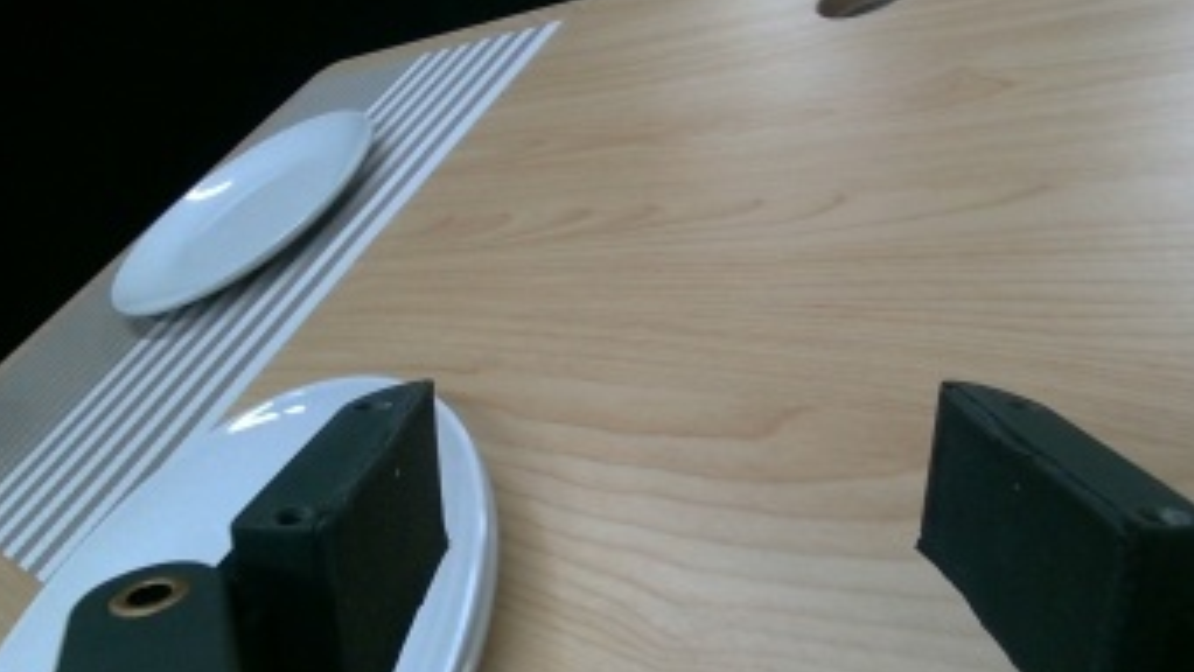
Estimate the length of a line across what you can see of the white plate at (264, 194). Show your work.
True size ≈ 20.3 cm
Opposite edges: (117, 307), (366, 120)
Apparent size = √((366 − 117)² + (307 − 120)²) = 311 px
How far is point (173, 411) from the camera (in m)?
0.39
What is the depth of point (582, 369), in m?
0.28
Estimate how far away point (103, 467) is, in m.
0.38
